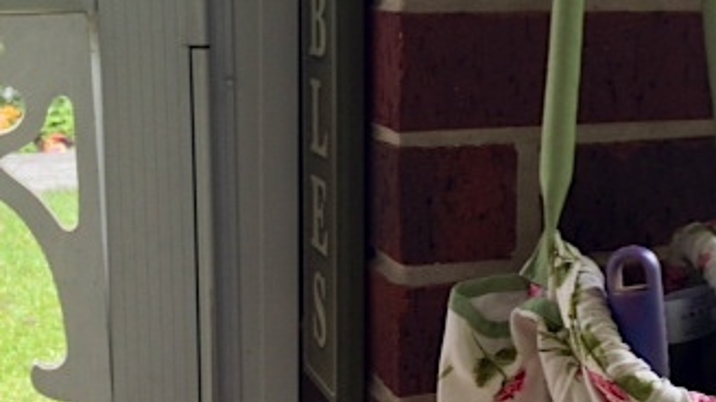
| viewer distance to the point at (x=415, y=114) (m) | 1.007 |
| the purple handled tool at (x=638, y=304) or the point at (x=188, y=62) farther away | point at (x=188, y=62) |
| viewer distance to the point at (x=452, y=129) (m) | 1.016 |
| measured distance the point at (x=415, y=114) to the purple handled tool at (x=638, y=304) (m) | 0.171 |
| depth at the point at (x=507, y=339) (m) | 0.955 |
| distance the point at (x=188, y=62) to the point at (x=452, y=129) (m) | 0.213 |
